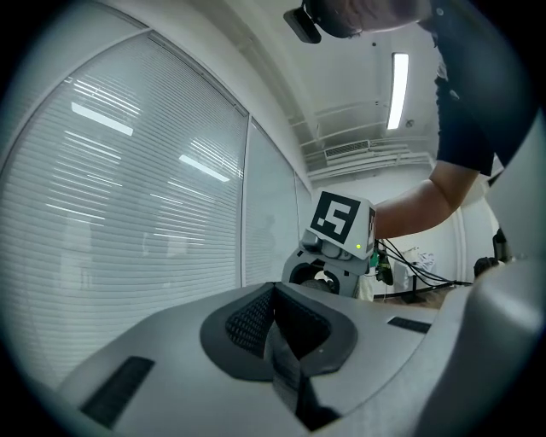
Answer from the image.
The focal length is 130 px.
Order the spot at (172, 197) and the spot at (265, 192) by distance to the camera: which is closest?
the spot at (172, 197)
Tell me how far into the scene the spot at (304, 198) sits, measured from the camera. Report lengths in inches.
87.7 inches
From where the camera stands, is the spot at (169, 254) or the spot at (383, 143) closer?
the spot at (169, 254)
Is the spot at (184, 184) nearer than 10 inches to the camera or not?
no
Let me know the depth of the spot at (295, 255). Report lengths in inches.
8.2 inches
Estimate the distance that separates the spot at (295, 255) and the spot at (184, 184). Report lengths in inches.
22.3 inches
